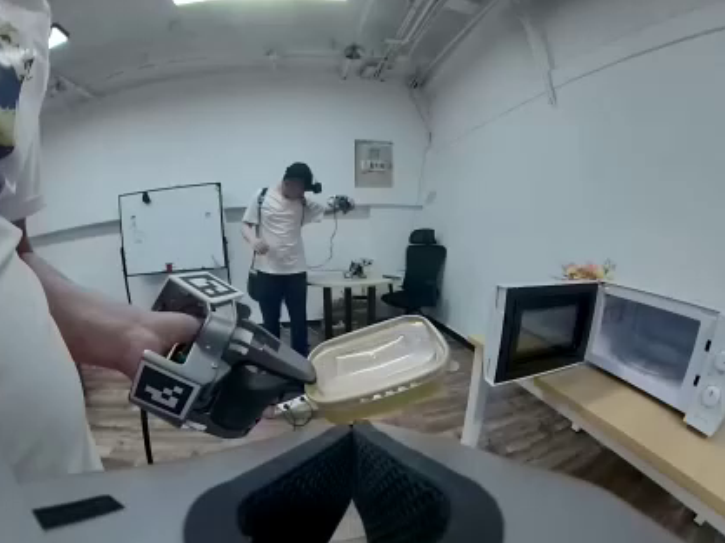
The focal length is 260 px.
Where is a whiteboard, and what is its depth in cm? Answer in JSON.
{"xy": [172, 230], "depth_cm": 234.9}
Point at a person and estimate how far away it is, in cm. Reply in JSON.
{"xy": [282, 251], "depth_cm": 179.9}
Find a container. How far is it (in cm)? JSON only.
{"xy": [379, 357], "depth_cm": 31.6}
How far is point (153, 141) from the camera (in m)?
2.24
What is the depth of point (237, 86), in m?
2.32
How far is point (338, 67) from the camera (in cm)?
246.0
